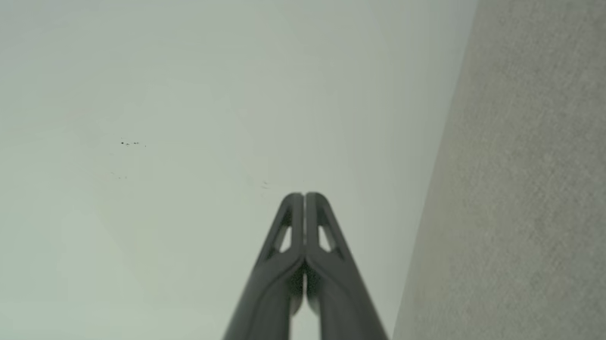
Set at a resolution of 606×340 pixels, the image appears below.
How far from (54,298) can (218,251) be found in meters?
0.39

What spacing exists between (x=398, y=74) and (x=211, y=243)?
44.6cm

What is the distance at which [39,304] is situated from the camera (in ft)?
2.52

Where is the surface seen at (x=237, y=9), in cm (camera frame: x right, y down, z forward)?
(-9.2, -22.6, 52.3)

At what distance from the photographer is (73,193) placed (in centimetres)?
64.0

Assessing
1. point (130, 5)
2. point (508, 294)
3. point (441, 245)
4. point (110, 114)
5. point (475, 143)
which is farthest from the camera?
point (110, 114)

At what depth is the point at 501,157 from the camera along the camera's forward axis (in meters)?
0.25

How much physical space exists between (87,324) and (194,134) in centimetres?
54.7

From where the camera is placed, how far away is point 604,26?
168 millimetres

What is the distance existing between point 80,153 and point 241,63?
313 millimetres

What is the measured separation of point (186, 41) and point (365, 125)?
0.976 ft

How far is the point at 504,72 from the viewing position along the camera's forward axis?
251 mm

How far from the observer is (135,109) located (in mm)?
577

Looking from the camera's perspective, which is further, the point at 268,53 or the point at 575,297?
the point at 268,53

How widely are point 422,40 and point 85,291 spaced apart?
794 millimetres

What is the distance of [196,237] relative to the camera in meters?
0.69

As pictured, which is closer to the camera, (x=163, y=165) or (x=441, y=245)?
(x=441, y=245)

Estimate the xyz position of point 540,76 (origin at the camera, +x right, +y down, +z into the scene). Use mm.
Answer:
(137, -54, 212)

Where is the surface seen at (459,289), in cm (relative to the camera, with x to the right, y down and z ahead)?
(13.6, 10.4, 31.6)

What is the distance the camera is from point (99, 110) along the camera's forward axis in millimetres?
576

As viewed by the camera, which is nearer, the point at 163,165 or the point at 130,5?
the point at 130,5

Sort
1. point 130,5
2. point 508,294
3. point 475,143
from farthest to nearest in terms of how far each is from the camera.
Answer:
1. point 130,5
2. point 475,143
3. point 508,294

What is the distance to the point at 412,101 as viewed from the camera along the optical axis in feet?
1.87
